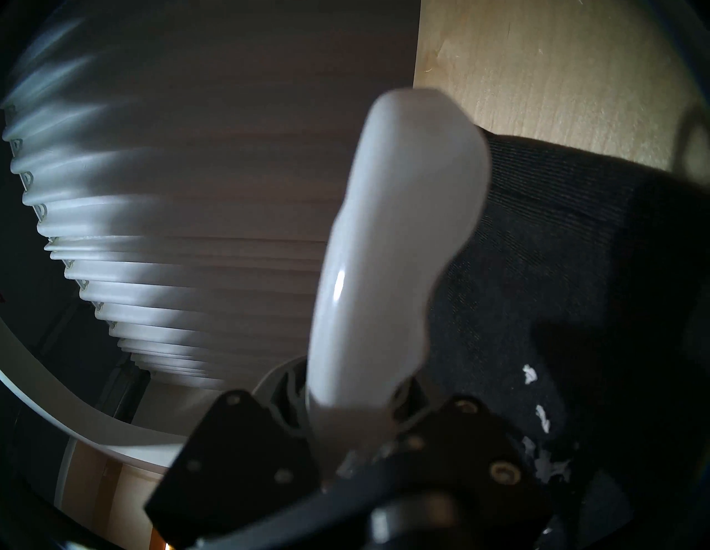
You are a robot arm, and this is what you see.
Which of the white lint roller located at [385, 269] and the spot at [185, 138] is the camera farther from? The spot at [185, 138].
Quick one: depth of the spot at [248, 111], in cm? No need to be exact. 94cm.
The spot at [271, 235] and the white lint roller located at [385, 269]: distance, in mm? 1286mm.
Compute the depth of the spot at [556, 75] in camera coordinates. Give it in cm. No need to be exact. 9cm.
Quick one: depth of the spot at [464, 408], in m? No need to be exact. 0.08m.
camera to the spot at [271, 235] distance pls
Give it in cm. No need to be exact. 128cm.
